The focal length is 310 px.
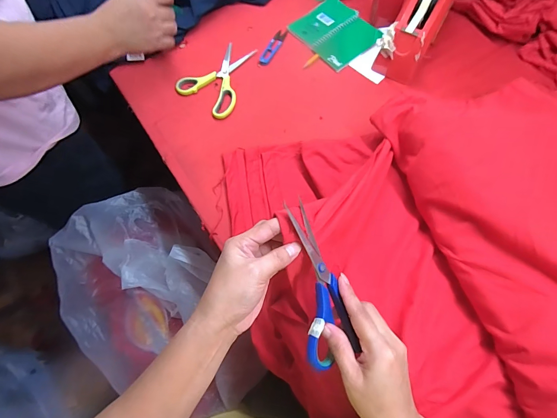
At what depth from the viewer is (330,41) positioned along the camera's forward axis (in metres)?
0.622

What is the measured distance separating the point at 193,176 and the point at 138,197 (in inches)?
9.57

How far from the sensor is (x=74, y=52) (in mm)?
446

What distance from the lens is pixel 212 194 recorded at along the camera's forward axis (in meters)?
0.516

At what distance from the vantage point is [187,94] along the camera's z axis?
0.589 metres

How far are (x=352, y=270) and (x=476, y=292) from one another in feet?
0.517

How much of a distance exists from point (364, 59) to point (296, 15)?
18.7cm

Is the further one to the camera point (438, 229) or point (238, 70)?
point (238, 70)

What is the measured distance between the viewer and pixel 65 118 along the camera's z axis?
0.596 m

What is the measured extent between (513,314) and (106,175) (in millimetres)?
804

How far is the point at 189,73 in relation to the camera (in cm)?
61.3

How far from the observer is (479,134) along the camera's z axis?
39.3cm

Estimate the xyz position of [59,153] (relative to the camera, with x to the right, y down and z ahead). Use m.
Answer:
(-0.454, -0.114, 0.644)

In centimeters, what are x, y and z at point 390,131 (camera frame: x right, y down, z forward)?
(16.7, -11.5, 46.3)

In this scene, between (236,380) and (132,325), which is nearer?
(236,380)

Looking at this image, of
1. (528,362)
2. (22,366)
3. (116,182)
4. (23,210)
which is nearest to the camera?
(528,362)

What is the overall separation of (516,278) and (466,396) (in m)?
0.152

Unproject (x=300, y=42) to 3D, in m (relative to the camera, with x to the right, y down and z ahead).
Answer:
(0.045, -0.340, 0.632)

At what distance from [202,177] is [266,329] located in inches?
10.44

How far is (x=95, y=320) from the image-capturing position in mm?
740

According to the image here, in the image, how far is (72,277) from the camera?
0.720 metres

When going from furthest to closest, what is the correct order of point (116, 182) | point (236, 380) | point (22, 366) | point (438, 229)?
point (22, 366) → point (116, 182) → point (236, 380) → point (438, 229)

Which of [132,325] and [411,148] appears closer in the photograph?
[411,148]
